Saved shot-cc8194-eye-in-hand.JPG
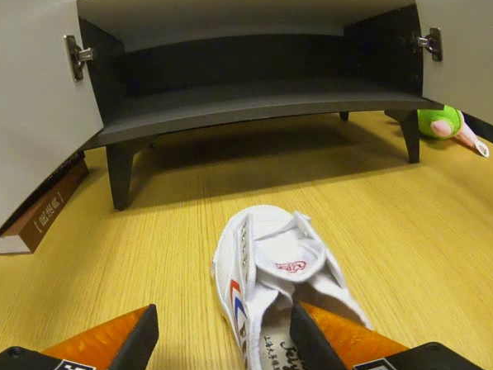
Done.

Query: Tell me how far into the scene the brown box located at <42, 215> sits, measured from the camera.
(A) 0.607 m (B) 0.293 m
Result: B
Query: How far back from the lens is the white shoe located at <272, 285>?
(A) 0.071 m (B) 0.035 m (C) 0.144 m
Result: C
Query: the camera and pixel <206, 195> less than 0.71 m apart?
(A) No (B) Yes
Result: B
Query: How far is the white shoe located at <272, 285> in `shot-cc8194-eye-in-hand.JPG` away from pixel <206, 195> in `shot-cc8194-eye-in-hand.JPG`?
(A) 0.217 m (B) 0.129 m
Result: A
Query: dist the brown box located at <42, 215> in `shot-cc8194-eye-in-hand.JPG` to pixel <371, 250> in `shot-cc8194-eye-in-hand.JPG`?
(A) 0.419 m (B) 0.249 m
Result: A
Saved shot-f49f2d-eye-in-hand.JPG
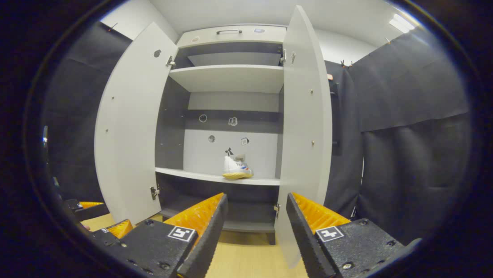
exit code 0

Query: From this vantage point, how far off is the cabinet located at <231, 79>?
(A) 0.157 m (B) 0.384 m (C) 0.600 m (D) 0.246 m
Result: C
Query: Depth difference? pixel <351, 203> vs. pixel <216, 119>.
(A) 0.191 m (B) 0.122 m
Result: B
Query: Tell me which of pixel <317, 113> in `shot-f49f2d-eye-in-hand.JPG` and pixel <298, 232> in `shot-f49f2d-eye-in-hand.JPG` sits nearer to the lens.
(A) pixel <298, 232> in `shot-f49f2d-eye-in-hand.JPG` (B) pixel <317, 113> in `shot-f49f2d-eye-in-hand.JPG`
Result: A
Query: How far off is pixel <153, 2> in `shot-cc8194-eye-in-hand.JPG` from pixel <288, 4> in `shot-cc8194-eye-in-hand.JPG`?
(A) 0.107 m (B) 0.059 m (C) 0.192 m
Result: C
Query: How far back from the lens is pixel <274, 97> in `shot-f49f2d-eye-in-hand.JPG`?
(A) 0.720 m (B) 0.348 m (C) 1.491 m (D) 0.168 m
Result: A
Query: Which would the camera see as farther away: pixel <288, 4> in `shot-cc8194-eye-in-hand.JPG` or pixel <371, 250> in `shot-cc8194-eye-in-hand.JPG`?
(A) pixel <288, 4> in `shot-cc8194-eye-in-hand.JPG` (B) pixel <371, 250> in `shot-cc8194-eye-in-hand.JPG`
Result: A
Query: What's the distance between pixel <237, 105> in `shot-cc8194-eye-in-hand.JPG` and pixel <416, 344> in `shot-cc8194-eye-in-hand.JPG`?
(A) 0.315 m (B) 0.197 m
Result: A
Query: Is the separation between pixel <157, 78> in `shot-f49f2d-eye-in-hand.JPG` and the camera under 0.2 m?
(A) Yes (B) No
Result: B
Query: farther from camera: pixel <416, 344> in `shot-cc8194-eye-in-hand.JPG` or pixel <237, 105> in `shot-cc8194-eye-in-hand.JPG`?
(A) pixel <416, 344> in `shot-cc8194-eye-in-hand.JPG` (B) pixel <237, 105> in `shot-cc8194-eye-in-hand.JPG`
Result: B
